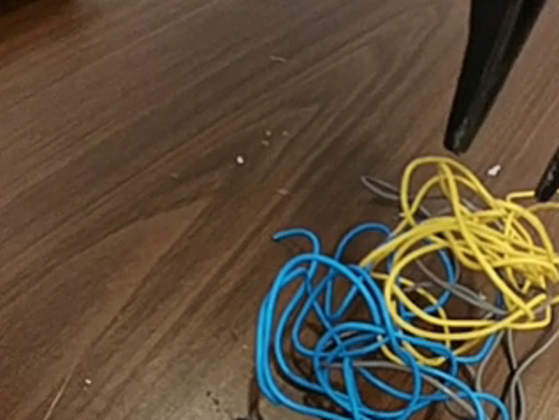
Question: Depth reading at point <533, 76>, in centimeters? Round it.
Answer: 34

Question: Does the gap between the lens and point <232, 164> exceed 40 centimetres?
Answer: No

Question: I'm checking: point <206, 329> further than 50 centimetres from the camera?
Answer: No

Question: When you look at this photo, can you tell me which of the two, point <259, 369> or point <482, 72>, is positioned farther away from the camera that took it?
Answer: point <259, 369>

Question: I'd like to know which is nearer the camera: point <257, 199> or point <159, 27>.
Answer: point <257, 199>

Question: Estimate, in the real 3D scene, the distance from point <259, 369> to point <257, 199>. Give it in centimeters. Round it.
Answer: 8

